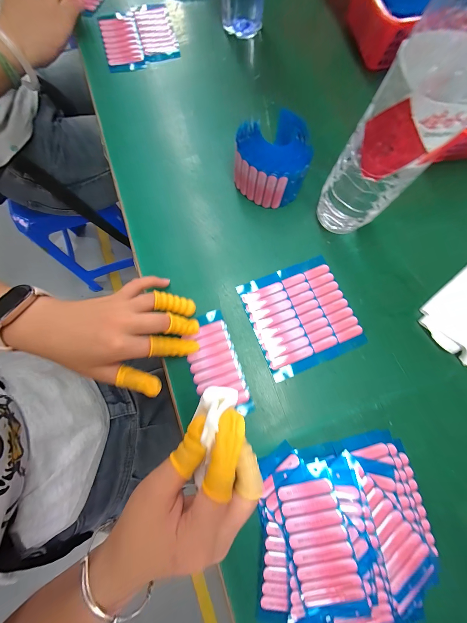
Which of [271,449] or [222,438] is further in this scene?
[271,449]

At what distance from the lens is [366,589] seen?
0.194 metres

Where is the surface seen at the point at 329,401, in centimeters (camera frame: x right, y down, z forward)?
(10.7, 10.0, 25.1)

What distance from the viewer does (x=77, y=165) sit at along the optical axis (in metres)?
0.511

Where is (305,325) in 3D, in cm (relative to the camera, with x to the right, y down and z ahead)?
(8.5, 1.7, 26.3)

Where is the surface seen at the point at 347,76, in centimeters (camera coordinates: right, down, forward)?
(18.0, -37.1, 35.5)

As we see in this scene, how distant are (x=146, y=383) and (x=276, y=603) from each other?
230 millimetres

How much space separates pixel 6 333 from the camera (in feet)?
0.659

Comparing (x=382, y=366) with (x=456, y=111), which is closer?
(x=456, y=111)

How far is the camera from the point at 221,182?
0.306 metres

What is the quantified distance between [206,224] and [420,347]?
29.7cm

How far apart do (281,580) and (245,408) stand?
0.489 feet

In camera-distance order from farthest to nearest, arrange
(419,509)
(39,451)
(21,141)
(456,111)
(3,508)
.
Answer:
(21,141) → (39,451) → (419,509) → (3,508) → (456,111)

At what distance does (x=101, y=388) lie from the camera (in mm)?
340

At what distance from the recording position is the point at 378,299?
10.84 inches

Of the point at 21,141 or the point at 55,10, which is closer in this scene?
the point at 55,10

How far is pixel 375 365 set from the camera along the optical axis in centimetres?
25.8

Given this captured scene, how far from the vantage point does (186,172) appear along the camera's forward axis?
0.303 metres

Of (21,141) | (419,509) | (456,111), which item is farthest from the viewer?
(21,141)

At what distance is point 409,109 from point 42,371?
0.444 meters

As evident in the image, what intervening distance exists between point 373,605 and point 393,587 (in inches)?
0.94

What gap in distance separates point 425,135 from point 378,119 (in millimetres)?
35

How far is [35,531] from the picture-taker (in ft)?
0.818
